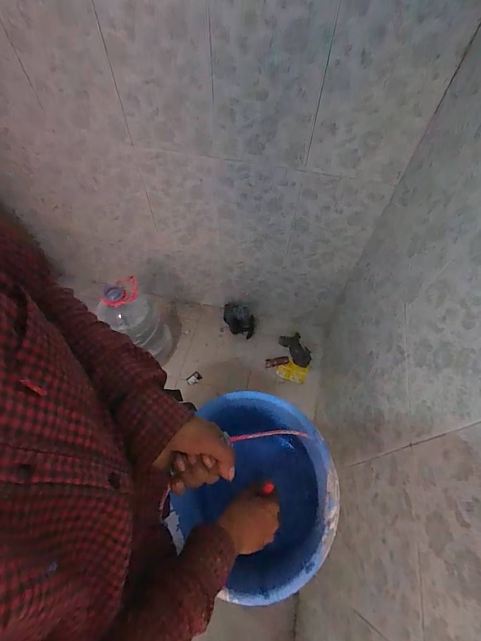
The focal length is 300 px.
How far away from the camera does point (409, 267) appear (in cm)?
60.5

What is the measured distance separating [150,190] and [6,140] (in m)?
0.47

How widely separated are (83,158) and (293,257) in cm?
75.0

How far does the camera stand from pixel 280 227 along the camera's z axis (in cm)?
97.8

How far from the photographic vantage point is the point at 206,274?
50.29 inches

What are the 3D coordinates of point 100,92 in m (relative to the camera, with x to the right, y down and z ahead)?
(-0.368, -0.600, 0.801)

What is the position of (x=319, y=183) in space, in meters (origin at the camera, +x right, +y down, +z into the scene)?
(0.212, -0.369, 0.820)

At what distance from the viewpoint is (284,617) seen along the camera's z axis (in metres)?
0.88

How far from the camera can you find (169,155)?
87.7cm

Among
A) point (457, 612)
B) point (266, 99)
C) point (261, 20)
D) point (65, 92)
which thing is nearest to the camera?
point (457, 612)

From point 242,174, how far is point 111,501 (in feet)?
2.73

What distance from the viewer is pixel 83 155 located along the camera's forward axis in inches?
37.10

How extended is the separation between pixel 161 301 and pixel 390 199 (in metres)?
1.04

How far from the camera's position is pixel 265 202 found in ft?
2.99

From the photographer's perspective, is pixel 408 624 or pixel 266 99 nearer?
pixel 408 624

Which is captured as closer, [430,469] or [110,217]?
[430,469]

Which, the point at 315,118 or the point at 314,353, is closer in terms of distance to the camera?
the point at 315,118

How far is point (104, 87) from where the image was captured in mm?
789

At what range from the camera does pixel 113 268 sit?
1361 mm

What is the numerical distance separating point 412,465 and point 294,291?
0.85 metres

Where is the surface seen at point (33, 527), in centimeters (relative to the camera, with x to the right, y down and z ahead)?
(-13.5, 13.4, 19.8)

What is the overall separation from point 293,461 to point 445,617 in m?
0.31

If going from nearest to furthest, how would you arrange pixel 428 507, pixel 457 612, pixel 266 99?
pixel 457 612, pixel 428 507, pixel 266 99
